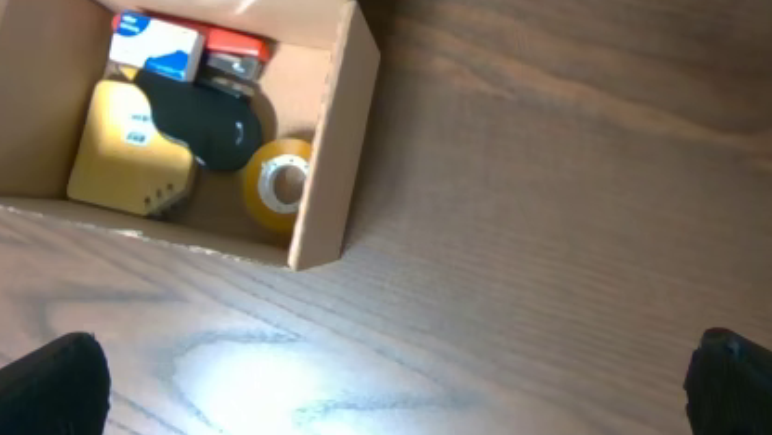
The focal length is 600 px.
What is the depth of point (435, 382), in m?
0.360
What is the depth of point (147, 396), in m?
0.380
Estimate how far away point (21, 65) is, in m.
0.338
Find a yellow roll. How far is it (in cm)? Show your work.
Pixel: (286, 153)
Edges: (261, 223), (282, 141)
Apparent size = √((282 - 261)² + (223 - 141)²) = 85 px
Actual size ≈ 5.2 cm
Distance = focal length × actual size / apparent size = 600 × 5.2 / 85 = 36.7 cm
